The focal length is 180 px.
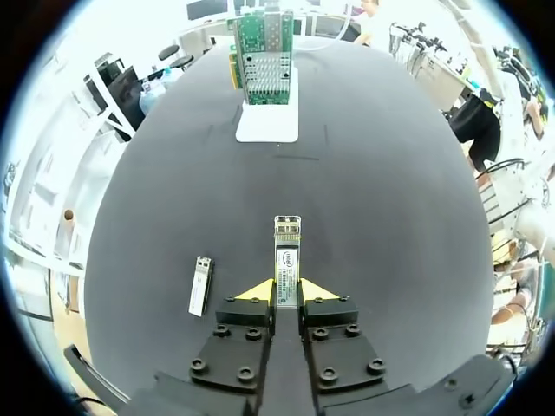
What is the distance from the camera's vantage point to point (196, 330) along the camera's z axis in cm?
13.3

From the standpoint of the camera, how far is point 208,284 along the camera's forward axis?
0.499ft

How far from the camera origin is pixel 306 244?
170 millimetres

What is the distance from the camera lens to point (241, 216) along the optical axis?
0.179 meters

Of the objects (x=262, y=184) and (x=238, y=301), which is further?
(x=262, y=184)

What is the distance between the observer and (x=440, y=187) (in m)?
0.200

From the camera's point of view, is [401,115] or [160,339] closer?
[160,339]

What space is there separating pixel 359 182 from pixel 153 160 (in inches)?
11.18

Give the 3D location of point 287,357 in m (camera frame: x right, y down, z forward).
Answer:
(0.001, 0.132, 0.127)

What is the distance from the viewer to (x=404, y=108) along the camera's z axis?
0.887 feet

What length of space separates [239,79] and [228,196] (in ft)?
0.454

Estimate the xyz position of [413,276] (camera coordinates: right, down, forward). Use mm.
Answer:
(138, 71, 155)

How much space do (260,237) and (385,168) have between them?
176 millimetres

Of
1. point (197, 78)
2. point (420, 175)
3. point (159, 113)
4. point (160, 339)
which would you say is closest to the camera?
point (160, 339)

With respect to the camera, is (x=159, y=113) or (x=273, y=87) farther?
(x=159, y=113)

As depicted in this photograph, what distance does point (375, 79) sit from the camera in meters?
0.313

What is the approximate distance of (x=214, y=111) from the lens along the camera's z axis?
9.66 inches

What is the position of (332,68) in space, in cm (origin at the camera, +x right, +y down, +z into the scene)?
(10.8, -33.7, 31.9)

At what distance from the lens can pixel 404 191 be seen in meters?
0.195

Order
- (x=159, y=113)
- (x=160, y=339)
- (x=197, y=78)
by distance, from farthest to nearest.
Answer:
(x=197, y=78), (x=159, y=113), (x=160, y=339)

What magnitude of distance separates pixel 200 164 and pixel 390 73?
0.550 metres

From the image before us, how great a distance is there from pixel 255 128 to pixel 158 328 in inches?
10.67

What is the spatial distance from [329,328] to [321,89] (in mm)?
343
